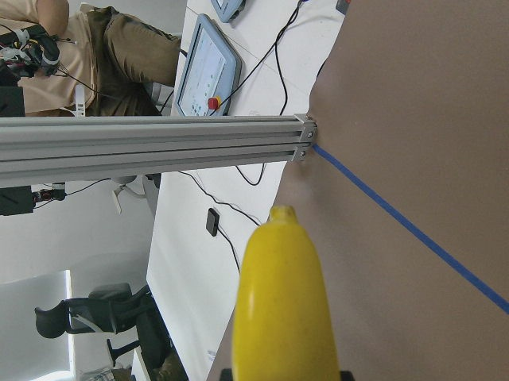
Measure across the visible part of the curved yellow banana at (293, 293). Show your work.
Physical size ~ 3.3 cm
Edges: (238, 293), (325, 293)
Size in the image = 325 - 238 = 87 px
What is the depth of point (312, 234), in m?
0.578
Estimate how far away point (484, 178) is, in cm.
36.2
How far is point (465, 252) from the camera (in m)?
0.386
